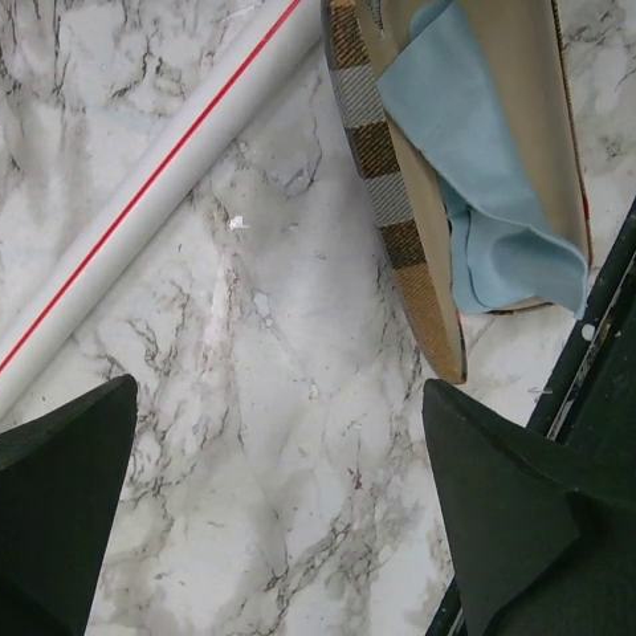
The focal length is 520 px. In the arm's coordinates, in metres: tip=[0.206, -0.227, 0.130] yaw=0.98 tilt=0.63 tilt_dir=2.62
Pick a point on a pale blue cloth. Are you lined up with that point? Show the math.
Pale blue cloth: at (512, 259)
Spot straight below the gripper: (301, 304)
Error right in the picture ≈ 0.093 m
Error up in the picture ≈ 0.026 m
Picture right, in the arm's axes = (cos(yaw), sin(yaw)) = (cos(0.98), sin(0.98)) = (0.557, 0.830)
Picture up, in the arm's axes = (-sin(yaw), cos(yaw)) = (-0.830, 0.557)
Move = error right · picture right + error up · picture up = 0.093 · (0.557, 0.830) + 0.026 · (-0.830, 0.557) = (0.030, 0.092) m
Target = tip + move = (0.206, -0.227) + (0.030, 0.092) = (0.236, -0.135) m
Distance to move = √(0.030² + 0.092²) = 0.097 m
Lined up (within 0.02 m)? 0.097 ≥ 0.02, so no
